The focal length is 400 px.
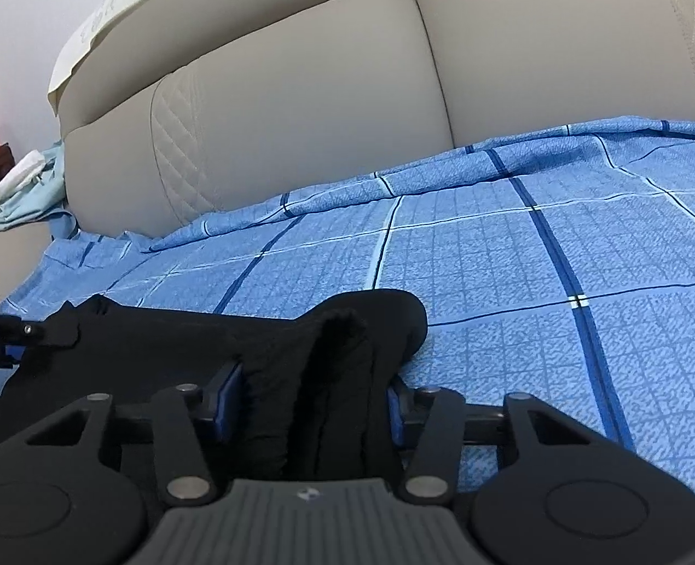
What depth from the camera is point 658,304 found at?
14.1 centimetres

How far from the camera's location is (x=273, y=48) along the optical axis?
0.42 meters

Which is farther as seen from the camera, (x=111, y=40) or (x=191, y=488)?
(x=111, y=40)

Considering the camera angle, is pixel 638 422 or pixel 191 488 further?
pixel 638 422

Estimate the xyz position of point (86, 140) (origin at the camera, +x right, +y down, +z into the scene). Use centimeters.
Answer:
(-44.2, -24.3, 56.9)

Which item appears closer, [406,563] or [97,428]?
[406,563]

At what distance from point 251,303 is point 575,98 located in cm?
34.8

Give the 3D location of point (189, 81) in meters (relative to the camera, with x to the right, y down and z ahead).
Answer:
(-0.199, -0.259, 0.455)

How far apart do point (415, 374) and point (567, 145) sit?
0.959ft

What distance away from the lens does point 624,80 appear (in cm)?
29.5

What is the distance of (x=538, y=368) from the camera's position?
144mm

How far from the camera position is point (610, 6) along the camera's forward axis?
0.905ft

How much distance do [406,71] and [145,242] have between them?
1.379 ft

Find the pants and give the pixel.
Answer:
[183, 339]

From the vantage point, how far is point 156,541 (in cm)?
4.2

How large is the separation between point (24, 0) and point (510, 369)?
4.772 feet

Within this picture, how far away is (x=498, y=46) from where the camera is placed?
34.3 centimetres

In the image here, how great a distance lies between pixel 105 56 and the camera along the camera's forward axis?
0.50 m
